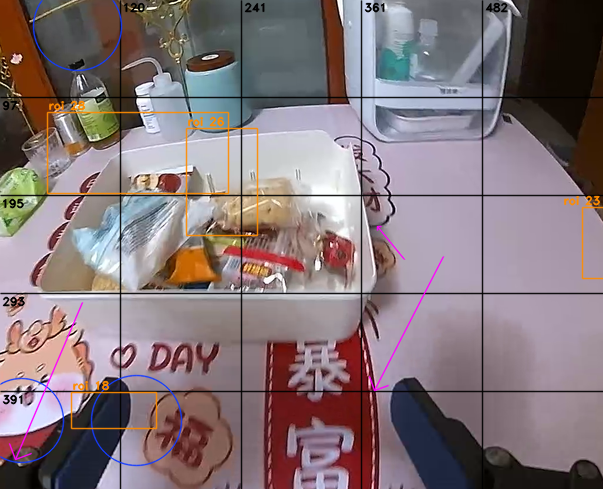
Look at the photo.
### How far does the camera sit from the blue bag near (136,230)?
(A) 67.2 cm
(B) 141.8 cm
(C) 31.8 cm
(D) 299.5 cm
C

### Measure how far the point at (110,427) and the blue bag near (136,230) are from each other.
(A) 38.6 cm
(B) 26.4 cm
B

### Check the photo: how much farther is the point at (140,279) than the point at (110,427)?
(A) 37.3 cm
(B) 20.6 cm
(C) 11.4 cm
B

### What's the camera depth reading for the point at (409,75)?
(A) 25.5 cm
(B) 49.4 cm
B

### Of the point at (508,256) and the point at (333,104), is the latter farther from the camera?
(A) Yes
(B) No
A

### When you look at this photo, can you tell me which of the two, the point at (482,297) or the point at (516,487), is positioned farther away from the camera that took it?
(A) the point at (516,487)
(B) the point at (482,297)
B

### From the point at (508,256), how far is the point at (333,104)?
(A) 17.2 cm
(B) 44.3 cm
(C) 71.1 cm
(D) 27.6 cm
B

